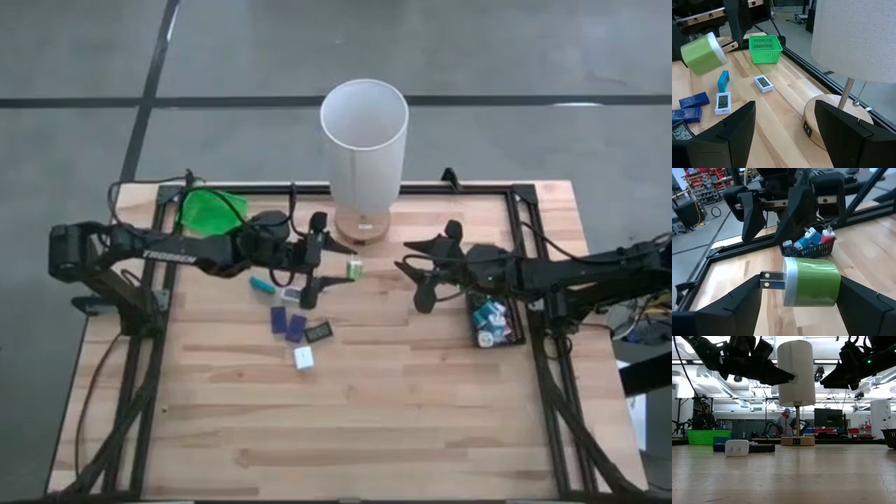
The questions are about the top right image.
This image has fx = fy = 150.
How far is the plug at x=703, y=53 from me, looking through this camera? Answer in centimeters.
Approximately 13.8 cm
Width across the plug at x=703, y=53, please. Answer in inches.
Approximately 1.4 in
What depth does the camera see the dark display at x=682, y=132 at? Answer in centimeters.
Approximately 29.5 cm
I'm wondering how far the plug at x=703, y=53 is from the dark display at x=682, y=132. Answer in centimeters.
Approximately 23.0 cm
